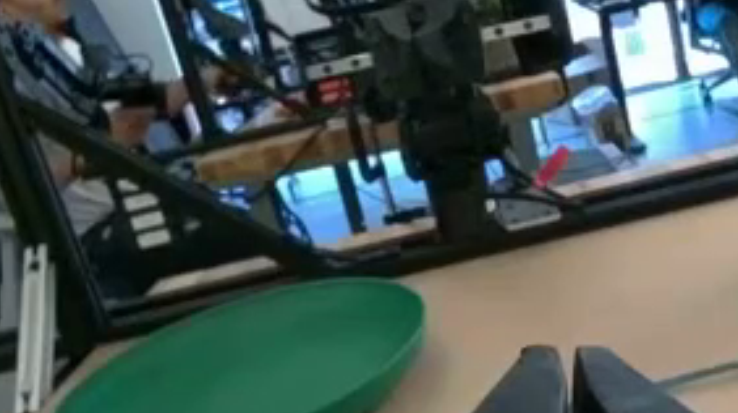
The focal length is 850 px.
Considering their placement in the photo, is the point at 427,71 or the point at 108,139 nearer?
the point at 427,71

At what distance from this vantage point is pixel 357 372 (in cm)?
60.0

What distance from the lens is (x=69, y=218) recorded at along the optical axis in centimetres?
80.1

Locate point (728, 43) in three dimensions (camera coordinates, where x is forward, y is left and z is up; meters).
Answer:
(4.473, -1.966, 0.900)

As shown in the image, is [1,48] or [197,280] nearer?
[1,48]

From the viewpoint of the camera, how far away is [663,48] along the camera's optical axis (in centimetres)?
483.5

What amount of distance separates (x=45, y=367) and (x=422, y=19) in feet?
1.42

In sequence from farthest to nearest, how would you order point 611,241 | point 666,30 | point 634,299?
1. point 666,30
2. point 611,241
3. point 634,299

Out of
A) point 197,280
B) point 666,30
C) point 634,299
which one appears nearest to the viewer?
point 634,299

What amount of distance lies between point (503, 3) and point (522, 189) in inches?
9.62

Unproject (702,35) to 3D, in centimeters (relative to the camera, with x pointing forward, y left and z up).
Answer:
(453.2, -183.8, 94.9)

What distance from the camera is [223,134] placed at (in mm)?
2028

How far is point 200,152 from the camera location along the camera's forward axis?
78.10 inches

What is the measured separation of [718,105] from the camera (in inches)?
178.75

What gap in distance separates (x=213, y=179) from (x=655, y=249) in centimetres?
134.8

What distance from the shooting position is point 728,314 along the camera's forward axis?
1.713 feet

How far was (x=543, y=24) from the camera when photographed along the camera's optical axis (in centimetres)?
62.1

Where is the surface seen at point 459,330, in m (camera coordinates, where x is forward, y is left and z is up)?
(0.626, -0.068, -0.092)

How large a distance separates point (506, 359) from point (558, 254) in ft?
0.62

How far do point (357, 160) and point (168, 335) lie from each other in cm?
116.7

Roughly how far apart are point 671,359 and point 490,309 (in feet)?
0.59

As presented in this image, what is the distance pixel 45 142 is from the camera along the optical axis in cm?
79.0
